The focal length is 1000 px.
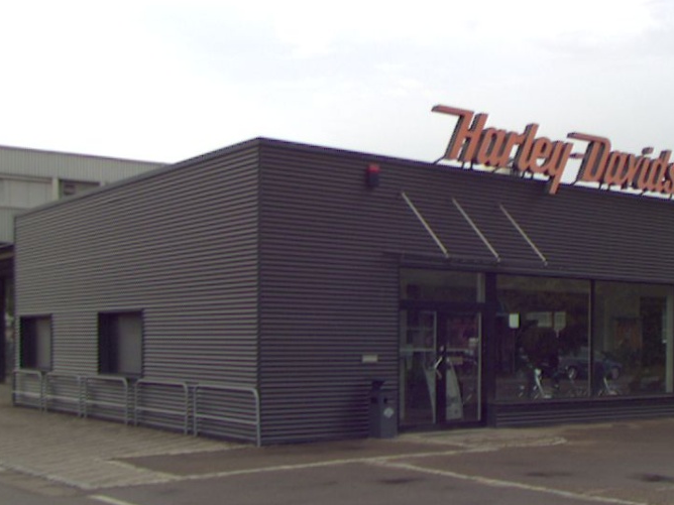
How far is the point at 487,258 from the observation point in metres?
15.5

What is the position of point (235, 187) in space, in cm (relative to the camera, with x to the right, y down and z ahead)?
(-153, -92, 1528)

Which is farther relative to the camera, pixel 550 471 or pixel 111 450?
pixel 111 450

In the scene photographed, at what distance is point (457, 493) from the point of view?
31.8 ft

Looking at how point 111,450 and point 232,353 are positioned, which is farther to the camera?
point 232,353

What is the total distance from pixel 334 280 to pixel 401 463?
399 centimetres

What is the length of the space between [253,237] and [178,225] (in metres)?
2.54

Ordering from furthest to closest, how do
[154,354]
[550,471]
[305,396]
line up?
[154,354] > [305,396] > [550,471]

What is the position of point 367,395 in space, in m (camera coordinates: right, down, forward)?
(0.48, 2.15, 15.55)

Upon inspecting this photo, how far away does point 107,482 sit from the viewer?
427 inches

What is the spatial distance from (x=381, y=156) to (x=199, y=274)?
343 cm

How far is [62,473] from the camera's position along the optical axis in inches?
458

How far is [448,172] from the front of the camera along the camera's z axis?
664 inches

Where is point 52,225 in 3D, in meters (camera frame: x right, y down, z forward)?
(-6.08, -0.53, 21.78)

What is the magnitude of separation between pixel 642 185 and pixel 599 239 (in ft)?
4.90

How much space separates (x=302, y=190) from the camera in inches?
595

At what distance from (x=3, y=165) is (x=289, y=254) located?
1550 inches

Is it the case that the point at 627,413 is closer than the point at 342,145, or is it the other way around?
the point at 342,145

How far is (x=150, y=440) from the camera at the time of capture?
1505 centimetres

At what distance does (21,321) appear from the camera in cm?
2321

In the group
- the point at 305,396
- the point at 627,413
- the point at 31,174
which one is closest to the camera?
the point at 305,396

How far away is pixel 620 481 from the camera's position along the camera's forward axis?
1073 cm

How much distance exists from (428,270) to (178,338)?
5645 millimetres
